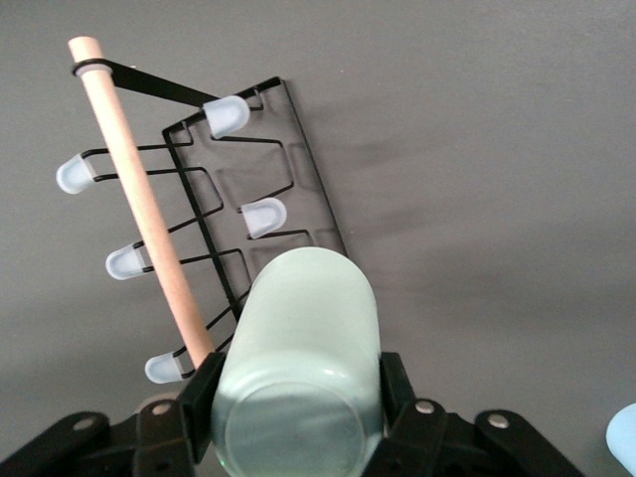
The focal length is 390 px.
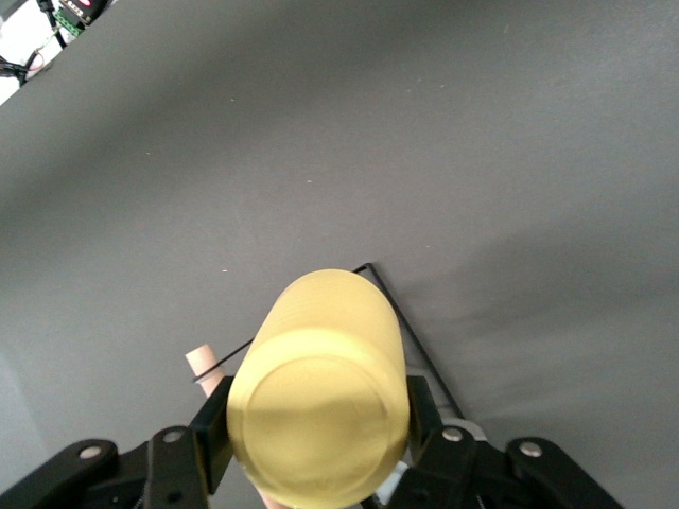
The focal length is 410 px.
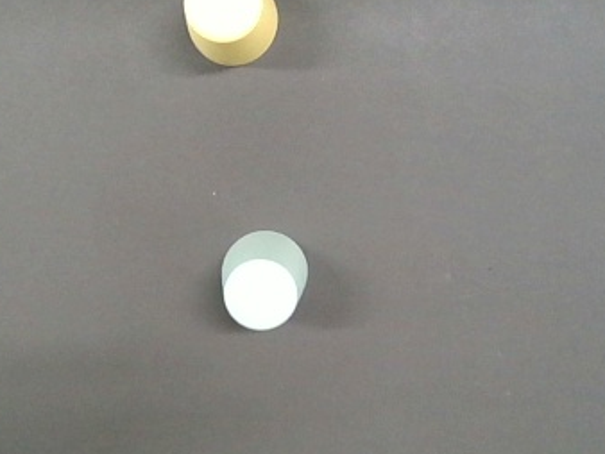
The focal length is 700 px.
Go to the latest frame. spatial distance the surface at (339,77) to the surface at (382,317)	214 mm.
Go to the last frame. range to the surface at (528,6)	589 mm.
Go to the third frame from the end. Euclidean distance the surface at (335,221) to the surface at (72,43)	241 mm.
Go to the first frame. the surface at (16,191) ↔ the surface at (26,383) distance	235 mm.
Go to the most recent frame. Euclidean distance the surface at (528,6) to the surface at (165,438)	498 mm.
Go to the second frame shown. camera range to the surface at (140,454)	114 mm.
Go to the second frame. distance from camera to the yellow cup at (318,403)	126 mm.
